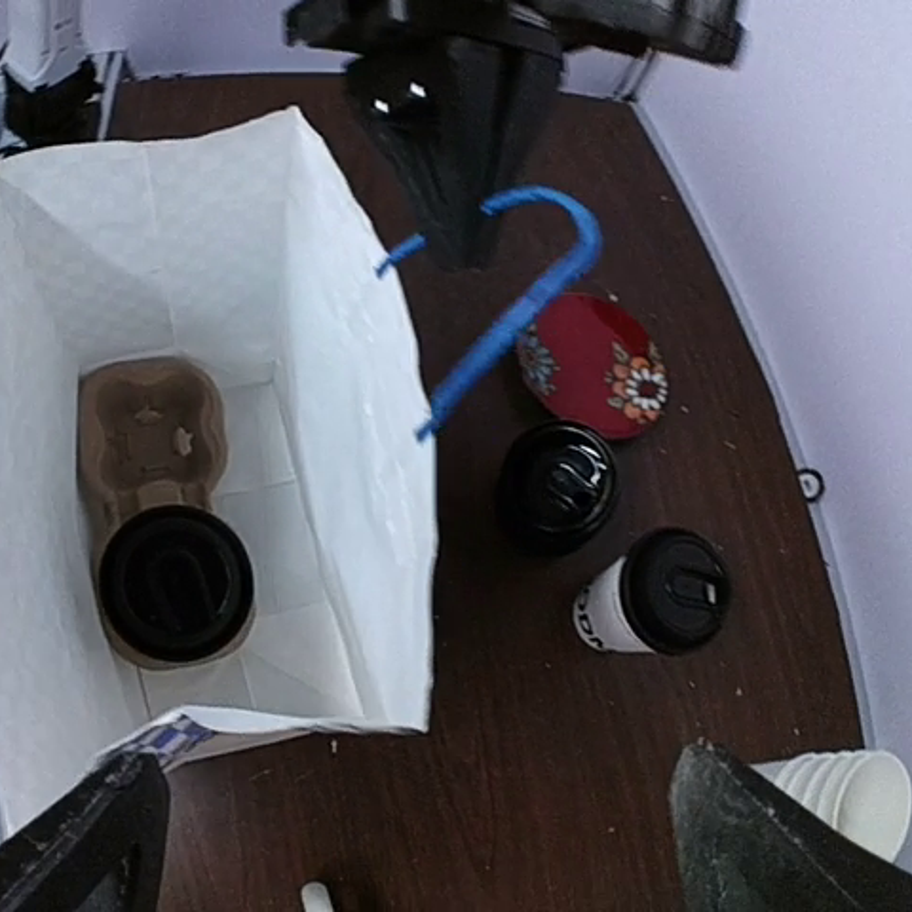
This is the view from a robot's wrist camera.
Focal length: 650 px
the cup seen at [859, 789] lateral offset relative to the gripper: 0.291 m to the right
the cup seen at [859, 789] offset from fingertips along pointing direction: 0.133 m
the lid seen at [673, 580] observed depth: 0.398 m
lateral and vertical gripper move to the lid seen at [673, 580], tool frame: 0.172 m to the right; 0.151 m down
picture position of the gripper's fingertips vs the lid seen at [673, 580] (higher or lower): lower
